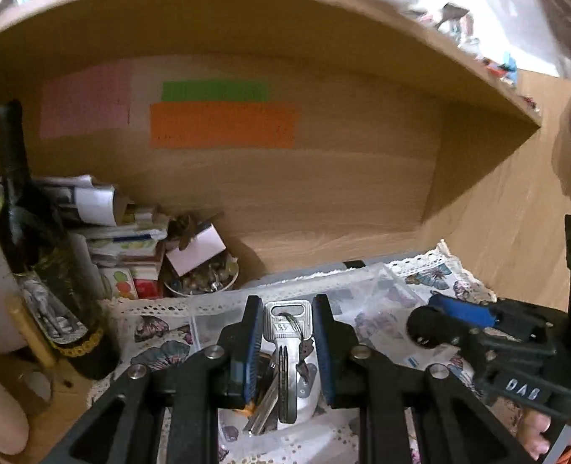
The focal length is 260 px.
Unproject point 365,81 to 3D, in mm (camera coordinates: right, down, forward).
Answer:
(125, -238, 343)

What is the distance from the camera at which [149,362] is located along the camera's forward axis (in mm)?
230

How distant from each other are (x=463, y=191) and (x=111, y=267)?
1.872 ft

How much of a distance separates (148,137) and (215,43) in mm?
150

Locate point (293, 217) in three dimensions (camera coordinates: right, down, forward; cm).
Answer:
(1.3, -2.4, 42.1)

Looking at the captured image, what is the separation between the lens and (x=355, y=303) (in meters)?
0.371

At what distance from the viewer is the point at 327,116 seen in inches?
14.05

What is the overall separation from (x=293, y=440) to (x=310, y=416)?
31mm

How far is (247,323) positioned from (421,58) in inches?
9.78

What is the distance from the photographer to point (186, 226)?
0.990 ft

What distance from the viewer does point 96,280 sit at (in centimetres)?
21.9

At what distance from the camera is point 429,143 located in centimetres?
43.9

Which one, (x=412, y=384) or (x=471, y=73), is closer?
(x=412, y=384)

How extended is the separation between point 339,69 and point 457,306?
340mm

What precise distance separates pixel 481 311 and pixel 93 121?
46.1 cm

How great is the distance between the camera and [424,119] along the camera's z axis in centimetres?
40.7

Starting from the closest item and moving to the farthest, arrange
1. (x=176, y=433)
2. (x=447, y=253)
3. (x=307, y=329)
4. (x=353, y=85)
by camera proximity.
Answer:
(x=176, y=433), (x=307, y=329), (x=353, y=85), (x=447, y=253)

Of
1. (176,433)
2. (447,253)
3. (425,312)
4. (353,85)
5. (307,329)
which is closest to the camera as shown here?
(176,433)

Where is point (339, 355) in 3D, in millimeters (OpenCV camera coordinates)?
(18, 42, 79)

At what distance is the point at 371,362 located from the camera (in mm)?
72

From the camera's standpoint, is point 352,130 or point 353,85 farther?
point 352,130

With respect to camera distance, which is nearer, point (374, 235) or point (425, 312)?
point (425, 312)

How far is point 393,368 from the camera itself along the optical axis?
6.8cm
